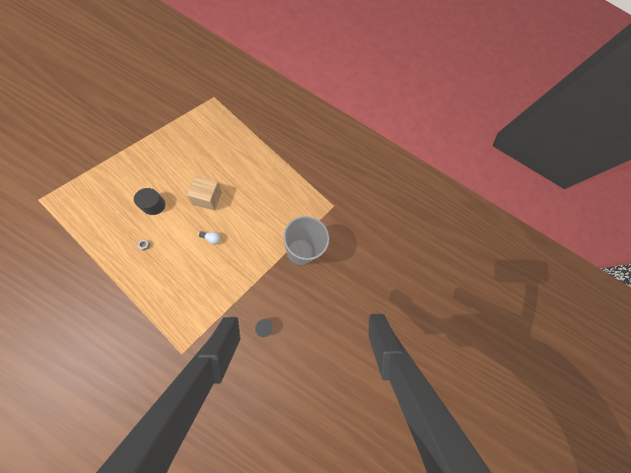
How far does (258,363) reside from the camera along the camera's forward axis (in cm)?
41.2

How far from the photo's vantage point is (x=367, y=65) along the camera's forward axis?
68.47 inches

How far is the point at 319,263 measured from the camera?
48.3cm

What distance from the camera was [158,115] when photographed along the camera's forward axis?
1.724 feet

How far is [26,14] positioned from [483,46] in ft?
8.961

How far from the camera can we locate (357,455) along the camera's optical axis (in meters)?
0.394

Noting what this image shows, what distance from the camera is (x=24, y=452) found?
1.091ft

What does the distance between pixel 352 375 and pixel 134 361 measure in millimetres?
350

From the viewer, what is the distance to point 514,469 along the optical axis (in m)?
0.426

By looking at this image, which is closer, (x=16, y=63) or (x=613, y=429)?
(x=613, y=429)

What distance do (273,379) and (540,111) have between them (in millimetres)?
1915

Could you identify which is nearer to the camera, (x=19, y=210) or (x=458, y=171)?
(x=19, y=210)

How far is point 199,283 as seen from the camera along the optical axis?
1.427ft

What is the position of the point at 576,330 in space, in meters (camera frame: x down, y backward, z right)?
(0.201, -0.532, 0.558)

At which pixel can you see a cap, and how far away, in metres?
(263, 328), 0.409 metres

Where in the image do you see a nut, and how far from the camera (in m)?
(146, 246), 0.431 m

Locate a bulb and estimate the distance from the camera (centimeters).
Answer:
(210,236), 44.1 centimeters

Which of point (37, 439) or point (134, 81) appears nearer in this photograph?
point (37, 439)

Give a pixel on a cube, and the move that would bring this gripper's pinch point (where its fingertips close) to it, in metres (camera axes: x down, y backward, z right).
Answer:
[204, 193], offset (-0.137, -0.280, -0.191)

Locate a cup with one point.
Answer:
(305, 239)

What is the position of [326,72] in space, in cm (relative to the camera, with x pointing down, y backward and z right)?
(-109.1, -165.2, 7.5)

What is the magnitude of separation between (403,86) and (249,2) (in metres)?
1.226
